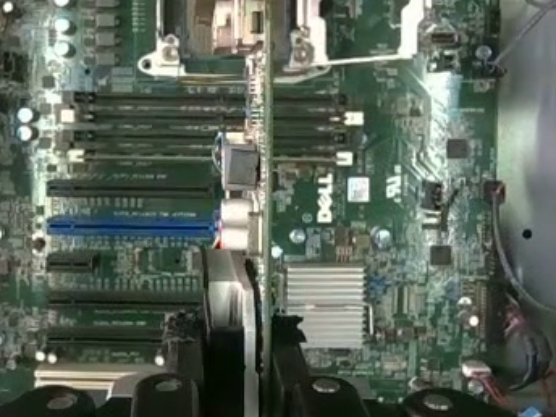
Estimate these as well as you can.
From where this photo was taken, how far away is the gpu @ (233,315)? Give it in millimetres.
147 millimeters

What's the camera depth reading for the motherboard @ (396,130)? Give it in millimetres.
354 millimeters

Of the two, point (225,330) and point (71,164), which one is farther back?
point (71,164)

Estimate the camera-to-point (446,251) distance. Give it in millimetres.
362 millimeters

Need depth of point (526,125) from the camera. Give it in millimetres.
376 millimeters

